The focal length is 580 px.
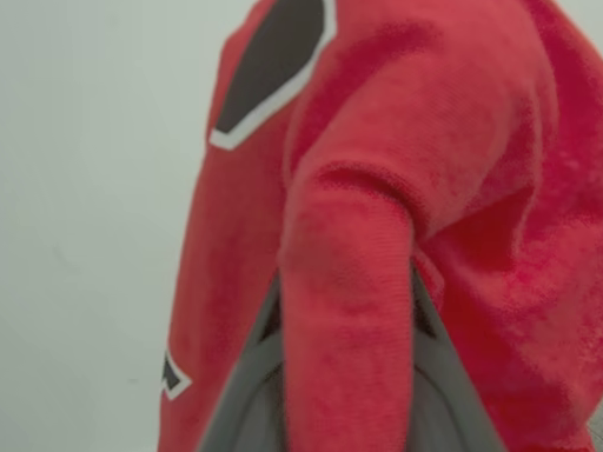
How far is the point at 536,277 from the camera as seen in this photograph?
11.8cm

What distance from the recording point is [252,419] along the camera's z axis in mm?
69

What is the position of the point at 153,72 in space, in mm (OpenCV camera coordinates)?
(-137, -142, 527)

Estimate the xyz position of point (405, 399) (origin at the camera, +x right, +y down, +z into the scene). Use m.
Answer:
(0.012, 0.021, 0.071)

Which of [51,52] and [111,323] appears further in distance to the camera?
[111,323]

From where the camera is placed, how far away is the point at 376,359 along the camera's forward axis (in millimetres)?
70

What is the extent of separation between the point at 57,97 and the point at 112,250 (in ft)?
0.546

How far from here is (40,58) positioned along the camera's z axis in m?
0.483

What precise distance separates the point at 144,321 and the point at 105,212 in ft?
0.470

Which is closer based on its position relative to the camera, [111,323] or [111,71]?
[111,71]

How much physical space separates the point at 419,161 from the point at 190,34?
19.40 inches

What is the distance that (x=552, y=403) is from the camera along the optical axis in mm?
127

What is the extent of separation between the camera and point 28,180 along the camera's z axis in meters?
0.528

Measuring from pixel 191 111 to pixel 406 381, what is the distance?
517 mm

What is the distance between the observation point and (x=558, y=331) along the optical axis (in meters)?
0.122

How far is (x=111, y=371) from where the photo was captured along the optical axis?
664mm

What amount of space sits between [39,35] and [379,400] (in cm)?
49.7

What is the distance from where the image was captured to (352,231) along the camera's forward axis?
73 millimetres

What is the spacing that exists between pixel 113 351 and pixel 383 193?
2.068ft

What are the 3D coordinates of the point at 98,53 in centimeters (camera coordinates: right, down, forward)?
(-17.8, -15.1, 49.9)
